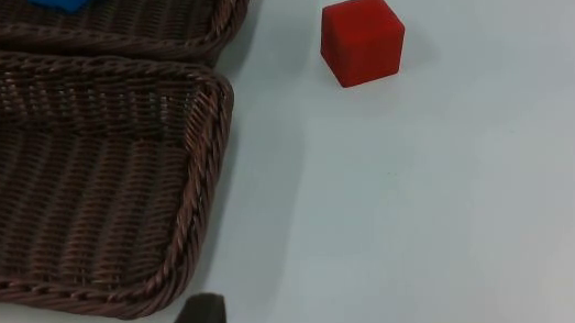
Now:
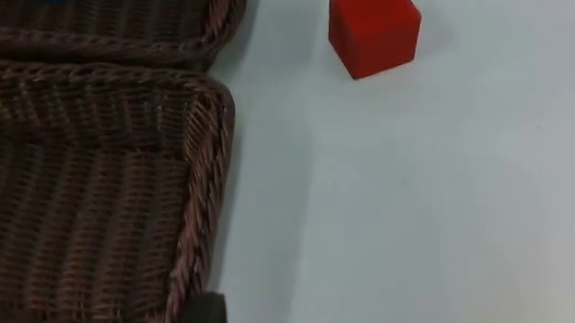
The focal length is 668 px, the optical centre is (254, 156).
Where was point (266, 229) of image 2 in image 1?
[259, 211]
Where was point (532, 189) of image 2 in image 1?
[506, 182]
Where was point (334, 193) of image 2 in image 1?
[323, 182]
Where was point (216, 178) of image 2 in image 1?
[214, 154]
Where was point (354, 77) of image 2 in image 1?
[344, 85]
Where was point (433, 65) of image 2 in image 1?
[416, 76]
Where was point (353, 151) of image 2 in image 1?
[341, 146]
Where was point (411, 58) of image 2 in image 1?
[396, 70]
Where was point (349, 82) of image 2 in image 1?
[338, 90]
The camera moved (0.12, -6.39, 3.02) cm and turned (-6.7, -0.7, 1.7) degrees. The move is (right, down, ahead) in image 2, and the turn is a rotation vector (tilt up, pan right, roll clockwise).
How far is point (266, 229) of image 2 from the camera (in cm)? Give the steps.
In image 1: (259, 211)
Lens distortion: small
Without the rotation = (259, 211) rotated by (6.7, 0.7, -1.7) degrees = (268, 132)
Shift in y = 132 - 229 = -97 px
Pixels from centre = 132 - 156 = -24 px
Depth = (focal length * move down - pixels from centre * move ahead) / shift = (668 * (-6.39) - (-24) * 3.02) / (-97) = (-4268.52 - (-72.48)) / (-97) = -4196.04 / (-97) = 43.3 cm
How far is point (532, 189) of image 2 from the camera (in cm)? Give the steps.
In image 1: (506, 182)
Lens distortion: small
Without the rotation = (506, 182) rotated by (6.7, 0.7, -1.7) degrees = (516, 96)
Shift in y = 96 - 189 = -93 px
Pixels from centre = 96 - 156 = -60 px
Depth = (focal length * move down - pixels from centre * move ahead) / shift = (668 * (-6.39) - (-60) * 3.02) / (-93) = (-4268.52 - (-181.2)) / (-93) = -4087.32 / (-93) = 43.9 cm
